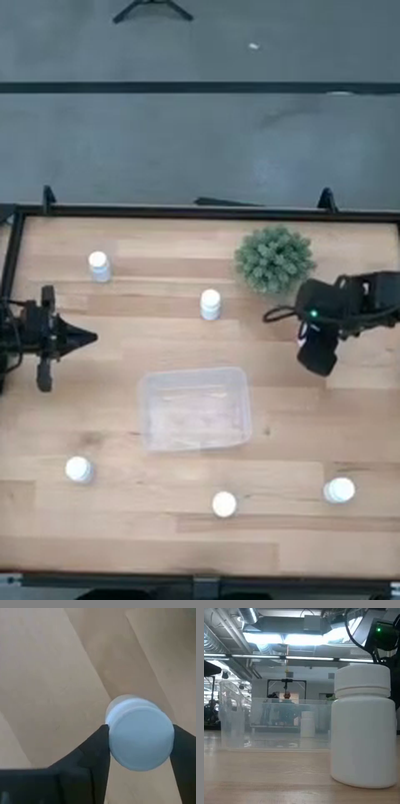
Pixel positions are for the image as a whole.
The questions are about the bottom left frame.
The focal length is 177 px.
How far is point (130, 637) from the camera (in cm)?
15.7
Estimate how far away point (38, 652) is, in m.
0.152
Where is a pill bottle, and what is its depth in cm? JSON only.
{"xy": [139, 737], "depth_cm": 8.7}
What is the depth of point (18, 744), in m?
0.154
